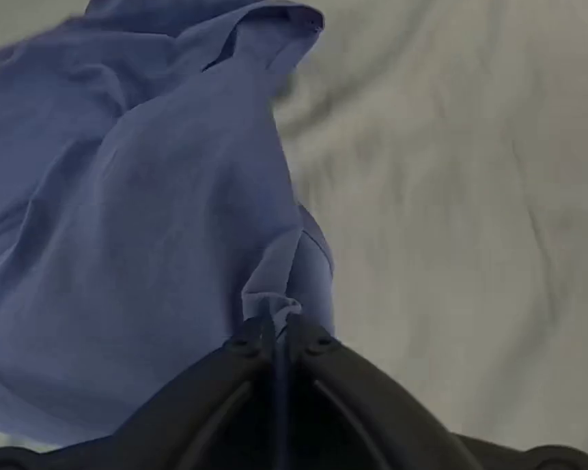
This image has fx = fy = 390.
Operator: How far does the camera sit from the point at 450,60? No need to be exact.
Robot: 251 millimeters
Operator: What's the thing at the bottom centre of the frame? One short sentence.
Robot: It's a black two-fingered gripper.
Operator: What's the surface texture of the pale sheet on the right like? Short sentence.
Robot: It's plain with soft, shallow wrinkles.
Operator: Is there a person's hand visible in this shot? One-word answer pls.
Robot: No
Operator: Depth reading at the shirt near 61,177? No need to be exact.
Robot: 213 millimeters
